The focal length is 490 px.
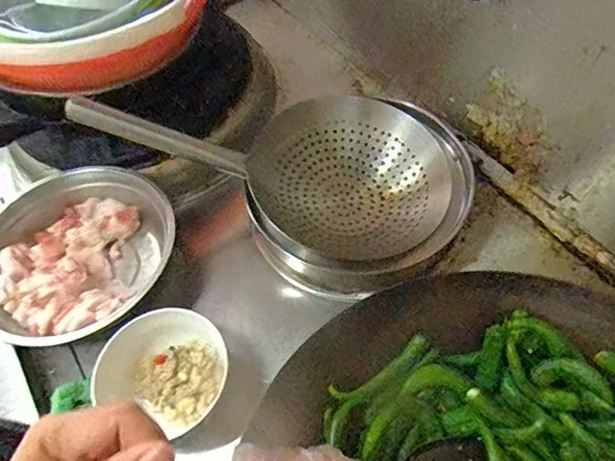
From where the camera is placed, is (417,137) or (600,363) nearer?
(600,363)

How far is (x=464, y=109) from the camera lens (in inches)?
27.66

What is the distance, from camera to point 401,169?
73.8cm

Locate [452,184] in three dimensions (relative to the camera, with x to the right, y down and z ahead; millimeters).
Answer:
(199, -63, 664)

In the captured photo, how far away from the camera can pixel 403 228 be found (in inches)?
27.19

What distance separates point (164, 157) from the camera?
75.9cm

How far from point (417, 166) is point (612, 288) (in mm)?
301

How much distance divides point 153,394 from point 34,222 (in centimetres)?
32.5

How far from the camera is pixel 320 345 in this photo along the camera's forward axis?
44.4 centimetres

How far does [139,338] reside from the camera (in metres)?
0.597

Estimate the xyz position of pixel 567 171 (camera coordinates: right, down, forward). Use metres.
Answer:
(0.328, -0.075, 0.612)

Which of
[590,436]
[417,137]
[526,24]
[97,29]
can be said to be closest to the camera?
[590,436]

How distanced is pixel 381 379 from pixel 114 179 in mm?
506

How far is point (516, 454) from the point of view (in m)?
0.433

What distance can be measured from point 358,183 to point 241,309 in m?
0.265

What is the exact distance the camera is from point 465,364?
0.469 meters

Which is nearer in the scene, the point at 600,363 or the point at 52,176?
the point at 600,363

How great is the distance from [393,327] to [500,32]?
37.9 cm

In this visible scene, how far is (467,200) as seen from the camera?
0.646 metres

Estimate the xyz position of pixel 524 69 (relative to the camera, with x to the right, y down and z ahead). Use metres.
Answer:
(0.262, -0.193, 0.585)

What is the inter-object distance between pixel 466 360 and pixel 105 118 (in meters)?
0.514

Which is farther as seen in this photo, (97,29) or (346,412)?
(97,29)

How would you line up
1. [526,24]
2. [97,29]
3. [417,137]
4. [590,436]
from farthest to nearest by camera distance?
[417,137], [97,29], [526,24], [590,436]
